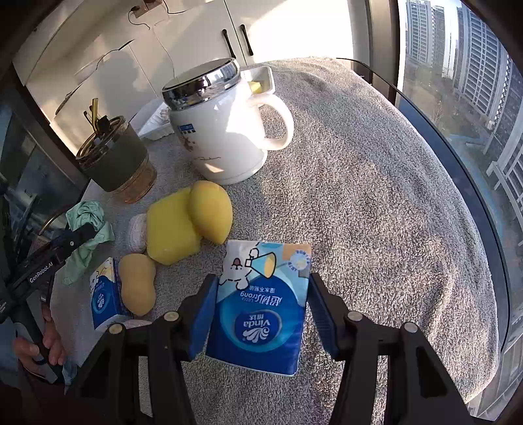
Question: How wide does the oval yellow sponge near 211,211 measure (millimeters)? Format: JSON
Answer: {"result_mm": 38}

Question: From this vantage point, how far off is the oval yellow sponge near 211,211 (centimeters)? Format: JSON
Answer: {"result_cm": 16.3}

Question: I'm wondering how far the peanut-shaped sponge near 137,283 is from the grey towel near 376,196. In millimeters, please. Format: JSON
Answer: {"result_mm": 233}

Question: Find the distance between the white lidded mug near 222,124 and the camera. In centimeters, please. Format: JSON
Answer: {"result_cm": 15.4}

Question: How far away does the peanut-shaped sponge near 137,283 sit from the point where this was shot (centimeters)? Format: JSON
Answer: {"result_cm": 14.8}

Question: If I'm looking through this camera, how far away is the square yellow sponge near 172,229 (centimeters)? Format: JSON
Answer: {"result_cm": 17.1}

